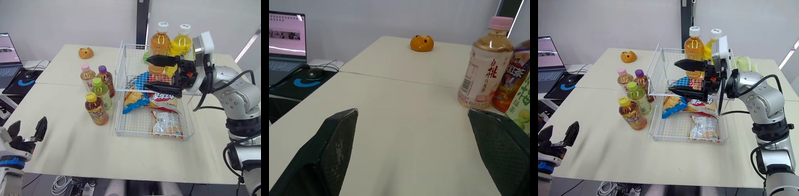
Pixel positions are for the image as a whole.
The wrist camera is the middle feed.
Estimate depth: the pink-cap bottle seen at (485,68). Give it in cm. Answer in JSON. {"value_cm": 25.7}
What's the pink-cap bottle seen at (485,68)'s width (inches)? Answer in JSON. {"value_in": 2.4}
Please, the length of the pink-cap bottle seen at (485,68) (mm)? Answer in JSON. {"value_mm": 152}
